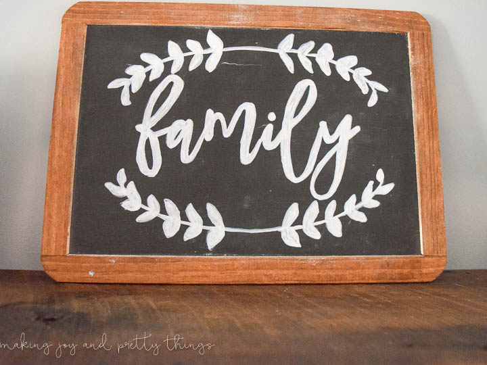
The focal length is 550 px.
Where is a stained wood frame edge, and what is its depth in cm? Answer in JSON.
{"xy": [234, 265], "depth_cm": 39.9}
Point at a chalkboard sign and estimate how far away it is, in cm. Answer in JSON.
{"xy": [242, 146], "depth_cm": 41.9}
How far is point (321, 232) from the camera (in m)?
0.412
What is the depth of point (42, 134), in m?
0.443
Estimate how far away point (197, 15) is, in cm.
43.4
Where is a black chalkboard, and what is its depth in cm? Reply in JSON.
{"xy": [220, 155], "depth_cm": 41.8}
